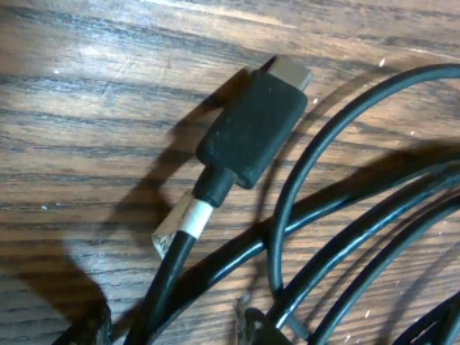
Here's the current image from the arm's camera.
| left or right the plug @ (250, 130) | Right. |
